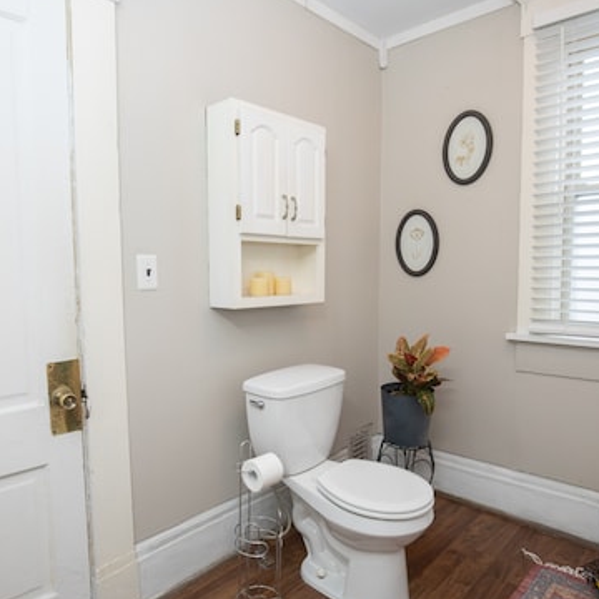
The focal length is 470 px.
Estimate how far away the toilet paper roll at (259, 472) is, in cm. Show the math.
Opposite edges: (242, 482), (282, 462)
Actual size ≈ 16.7 cm
Size in pixels = √((282 - 242)² + (482 - 462)²) = 45 px
Depth = focal length · actual size / size in pixels = 470 · 16.7 / 45 = 174.4 cm
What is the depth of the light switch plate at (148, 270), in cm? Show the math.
Opposite edges: (146, 254), (147, 290)
Actual size ≈ 13.2 cm
Size in pixels = √((147 - 146)² + (290 - 254)²) = 36 px
Depth = focal length · actual size / size in pixels = 470 · 13.2 / 36 = 172.3 cm
